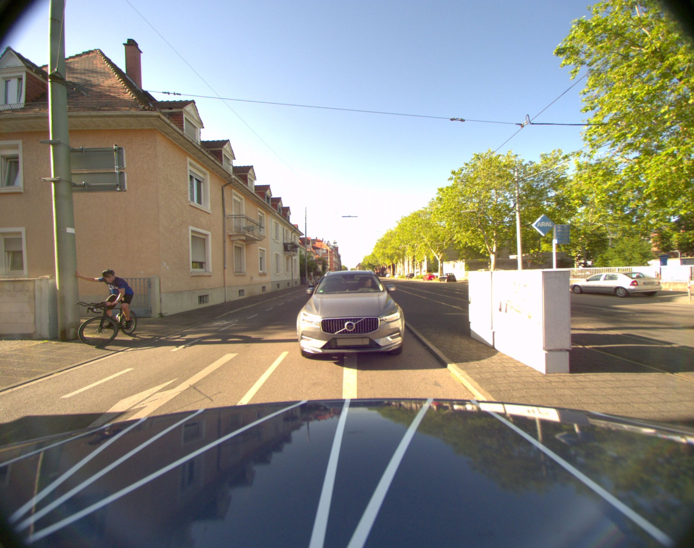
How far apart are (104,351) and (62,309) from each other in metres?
1.42

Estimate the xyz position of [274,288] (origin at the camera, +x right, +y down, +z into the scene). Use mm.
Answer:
(-6960, 1089, 22780)

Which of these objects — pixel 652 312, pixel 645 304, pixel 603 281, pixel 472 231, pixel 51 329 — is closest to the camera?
pixel 51 329

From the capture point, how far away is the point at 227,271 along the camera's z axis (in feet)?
47.4

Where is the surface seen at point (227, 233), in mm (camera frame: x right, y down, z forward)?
(-7105, -2561, 14344)

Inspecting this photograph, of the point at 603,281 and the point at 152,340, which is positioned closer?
the point at 152,340

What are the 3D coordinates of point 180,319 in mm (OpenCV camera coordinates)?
(-6535, 1675, 9490)

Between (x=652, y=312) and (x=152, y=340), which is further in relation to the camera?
(x=652, y=312)

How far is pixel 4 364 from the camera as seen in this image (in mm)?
4768

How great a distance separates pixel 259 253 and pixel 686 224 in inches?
2503

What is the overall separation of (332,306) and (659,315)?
416 inches

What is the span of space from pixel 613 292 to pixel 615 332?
12277 millimetres

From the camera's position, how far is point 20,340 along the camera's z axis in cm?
574

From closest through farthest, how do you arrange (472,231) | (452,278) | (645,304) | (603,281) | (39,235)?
(39,235)
(645,304)
(603,281)
(472,231)
(452,278)

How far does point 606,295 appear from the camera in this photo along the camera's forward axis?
15363 millimetres

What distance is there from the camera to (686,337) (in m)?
5.32

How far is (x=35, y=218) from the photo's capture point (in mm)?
9198

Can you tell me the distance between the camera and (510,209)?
102ft

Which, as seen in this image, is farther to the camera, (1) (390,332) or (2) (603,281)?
(2) (603,281)

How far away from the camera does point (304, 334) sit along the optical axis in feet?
13.2

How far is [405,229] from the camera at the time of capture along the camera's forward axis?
48.9 metres

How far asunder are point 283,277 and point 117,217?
1732 centimetres

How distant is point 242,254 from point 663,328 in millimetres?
18675
